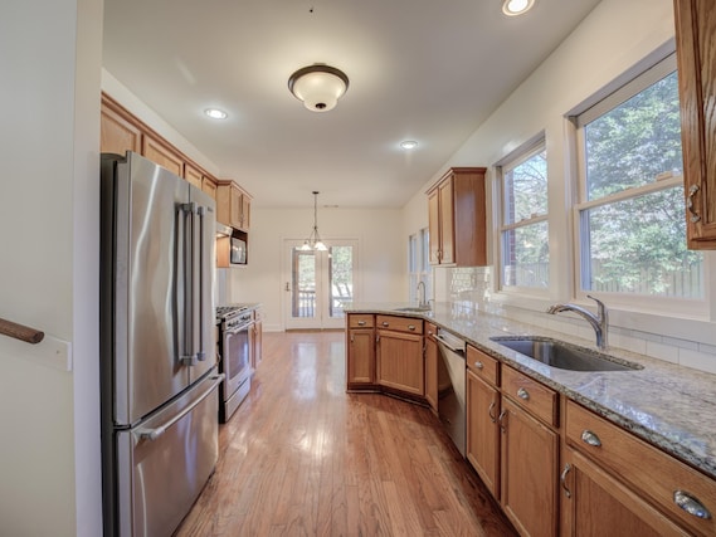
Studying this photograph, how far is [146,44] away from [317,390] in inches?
125

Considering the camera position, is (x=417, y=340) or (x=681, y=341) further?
(x=417, y=340)

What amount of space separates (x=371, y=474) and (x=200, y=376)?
1.21 meters

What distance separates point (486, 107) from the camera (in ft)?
9.01

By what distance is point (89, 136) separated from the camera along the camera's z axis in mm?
1239

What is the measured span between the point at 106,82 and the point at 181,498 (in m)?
2.63

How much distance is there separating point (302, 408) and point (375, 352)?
2.88 feet

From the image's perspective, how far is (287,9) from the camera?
1.69m

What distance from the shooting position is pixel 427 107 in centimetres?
274

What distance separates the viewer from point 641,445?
0.82 m

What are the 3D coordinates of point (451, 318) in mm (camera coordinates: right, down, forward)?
(776, 419, 2663)

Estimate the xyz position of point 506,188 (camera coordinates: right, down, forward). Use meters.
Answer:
(1.34, -0.73, 2.87)

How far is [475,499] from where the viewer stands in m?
1.78

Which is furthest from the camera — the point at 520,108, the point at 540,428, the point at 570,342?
the point at 520,108

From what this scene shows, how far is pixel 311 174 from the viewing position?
459cm

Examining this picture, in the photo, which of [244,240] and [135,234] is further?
[244,240]

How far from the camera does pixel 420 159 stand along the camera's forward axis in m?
4.05

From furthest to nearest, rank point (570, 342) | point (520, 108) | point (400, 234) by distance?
point (400, 234) → point (520, 108) → point (570, 342)

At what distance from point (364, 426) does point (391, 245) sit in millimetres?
4941

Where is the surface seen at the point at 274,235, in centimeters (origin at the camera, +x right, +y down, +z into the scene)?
(-181, -72, 698)

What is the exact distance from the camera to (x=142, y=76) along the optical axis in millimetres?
2241

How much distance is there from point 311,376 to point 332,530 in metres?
2.39
